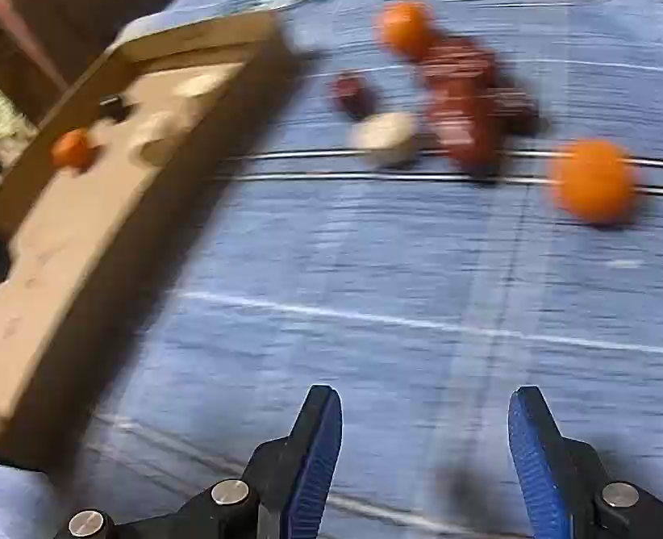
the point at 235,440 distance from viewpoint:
6.9 in
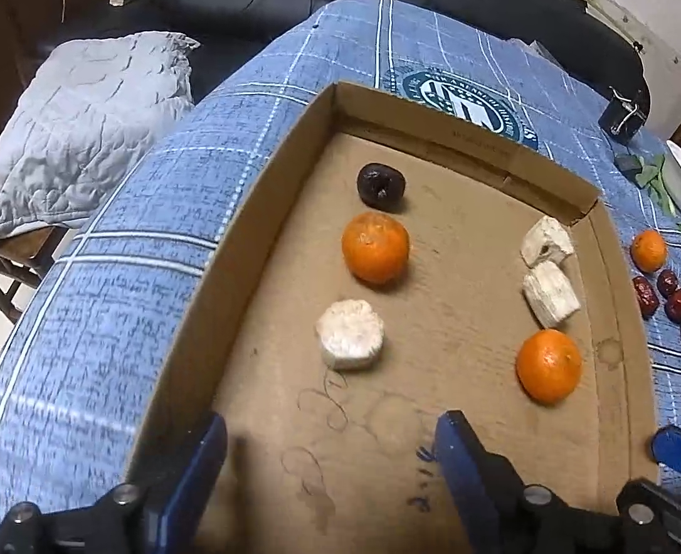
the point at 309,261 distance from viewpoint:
6.8 in
